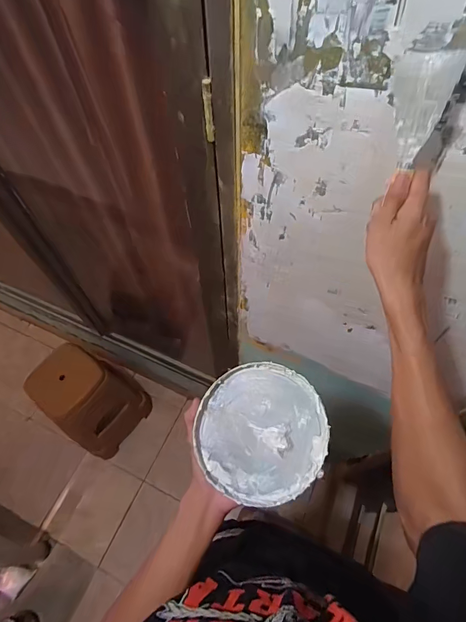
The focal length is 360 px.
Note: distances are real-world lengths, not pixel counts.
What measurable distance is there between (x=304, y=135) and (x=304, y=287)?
1.037 ft

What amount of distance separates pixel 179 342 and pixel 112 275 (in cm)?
58.3

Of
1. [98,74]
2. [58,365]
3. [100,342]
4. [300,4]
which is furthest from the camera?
[100,342]

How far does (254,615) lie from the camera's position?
339mm

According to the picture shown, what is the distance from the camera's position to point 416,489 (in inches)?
13.69

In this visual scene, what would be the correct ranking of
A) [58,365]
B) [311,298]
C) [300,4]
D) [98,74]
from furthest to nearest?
[58,365] > [98,74] > [311,298] > [300,4]

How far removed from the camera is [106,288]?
1.615 meters

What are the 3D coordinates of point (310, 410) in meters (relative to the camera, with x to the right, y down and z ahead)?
(0.090, 0.117, 0.416)

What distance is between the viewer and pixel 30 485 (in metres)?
2.074

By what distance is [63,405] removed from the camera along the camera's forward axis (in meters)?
1.415

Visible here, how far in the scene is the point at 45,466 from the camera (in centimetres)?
211.7

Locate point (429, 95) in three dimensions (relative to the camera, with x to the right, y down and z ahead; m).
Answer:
(0.179, -0.196, 0.324)

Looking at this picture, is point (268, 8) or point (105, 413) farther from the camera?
point (105, 413)

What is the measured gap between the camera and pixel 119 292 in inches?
65.13

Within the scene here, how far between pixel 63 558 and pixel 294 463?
173.6 centimetres

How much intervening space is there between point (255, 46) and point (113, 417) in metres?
1.599

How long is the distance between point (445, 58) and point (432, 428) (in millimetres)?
332

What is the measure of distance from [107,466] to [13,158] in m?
1.412

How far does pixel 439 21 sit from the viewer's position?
30.8 centimetres

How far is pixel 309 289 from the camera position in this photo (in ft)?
2.314

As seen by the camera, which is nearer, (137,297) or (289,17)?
(289,17)

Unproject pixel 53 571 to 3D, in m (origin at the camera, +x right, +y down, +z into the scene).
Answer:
(-0.789, 1.145, 1.567)

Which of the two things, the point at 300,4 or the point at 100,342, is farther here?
the point at 100,342
